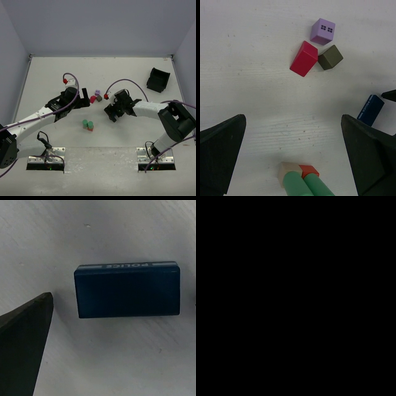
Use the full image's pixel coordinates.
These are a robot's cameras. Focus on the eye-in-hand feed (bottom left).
How long is the dark blue block near (x=128, y=290) in cm? A rough figure will do. Answer: 6
How wide is the dark blue block near (x=128, y=290), for grasping purposes in cm? A rough figure will do. Answer: 3
How far back from the lens is the dark blue block near (x=128, y=290) in cm? A rough figure will do. Answer: 14
